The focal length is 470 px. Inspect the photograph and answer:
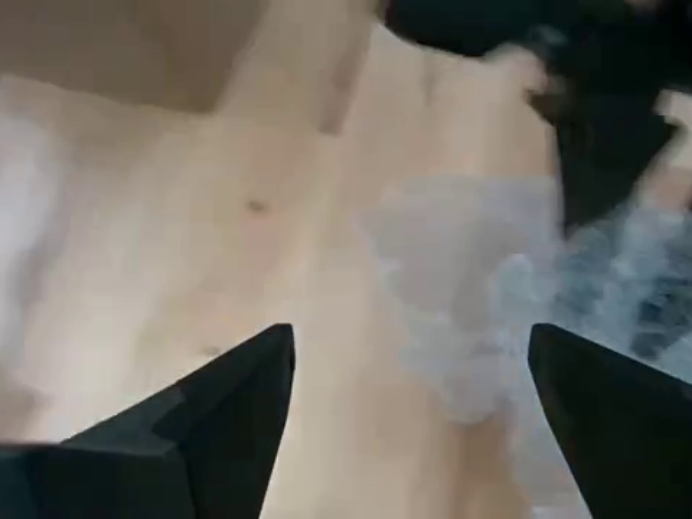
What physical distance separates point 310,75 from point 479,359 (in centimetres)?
21.8

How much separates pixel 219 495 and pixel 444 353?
205 mm

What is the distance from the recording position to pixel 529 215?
27.1 cm

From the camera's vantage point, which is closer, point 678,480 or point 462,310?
point 678,480

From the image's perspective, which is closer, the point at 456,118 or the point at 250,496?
the point at 250,496

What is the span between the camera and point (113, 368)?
11.46 inches

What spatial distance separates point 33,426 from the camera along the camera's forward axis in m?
0.289

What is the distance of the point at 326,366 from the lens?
0.882ft

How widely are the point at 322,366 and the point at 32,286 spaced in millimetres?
202

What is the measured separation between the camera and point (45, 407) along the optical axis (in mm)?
291

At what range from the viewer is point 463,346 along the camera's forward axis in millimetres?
258

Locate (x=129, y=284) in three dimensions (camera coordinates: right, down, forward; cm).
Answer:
(-13.8, 1.6, 30.5)

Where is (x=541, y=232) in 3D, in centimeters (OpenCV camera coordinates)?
(11.5, -1.6, 26.7)

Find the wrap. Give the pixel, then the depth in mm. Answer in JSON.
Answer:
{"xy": [486, 312], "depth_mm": 261}

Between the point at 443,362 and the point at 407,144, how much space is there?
0.451 ft

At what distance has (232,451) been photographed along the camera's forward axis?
2.87 inches

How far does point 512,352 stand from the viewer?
25.3 cm

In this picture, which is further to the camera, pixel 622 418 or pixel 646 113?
pixel 646 113
